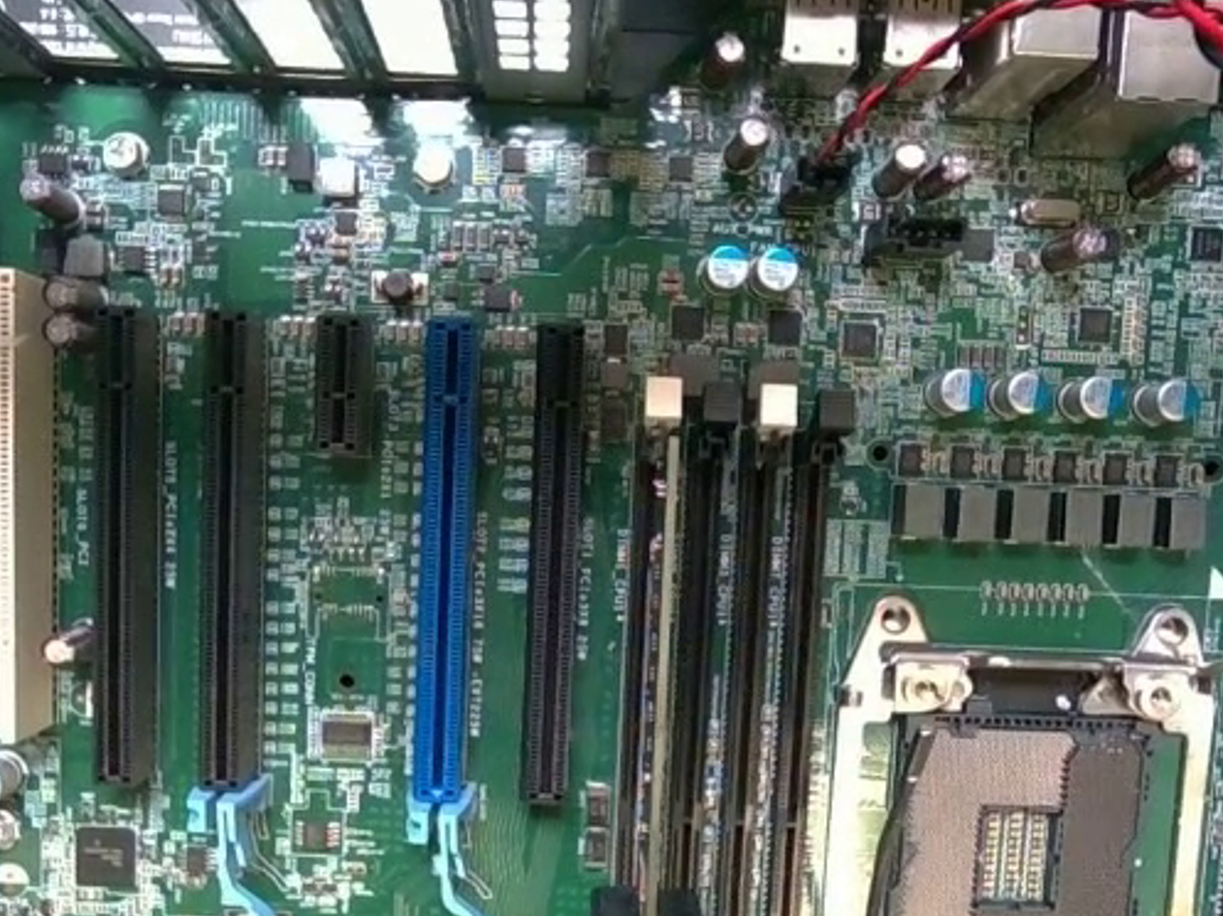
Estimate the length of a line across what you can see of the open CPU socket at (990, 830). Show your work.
Physical size ≈ 8.1 cm
Endpoints: (812, 820), (1205, 844)
Size in pixels = √((1205 − 812)² + (844 − 820)²) = 394 px
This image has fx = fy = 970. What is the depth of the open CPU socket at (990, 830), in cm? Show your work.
Depth = focal length × physical size / size in pixels = 970 × 8.1 / 394 = 19.9 cm
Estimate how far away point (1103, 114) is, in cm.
16.5
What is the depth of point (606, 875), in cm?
19.5
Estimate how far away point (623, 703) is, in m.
0.191
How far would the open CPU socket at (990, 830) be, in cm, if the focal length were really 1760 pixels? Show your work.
Depth = focal length × physical size / size in pixels = 1760 × 8.1 / 394 = 36.2 cm
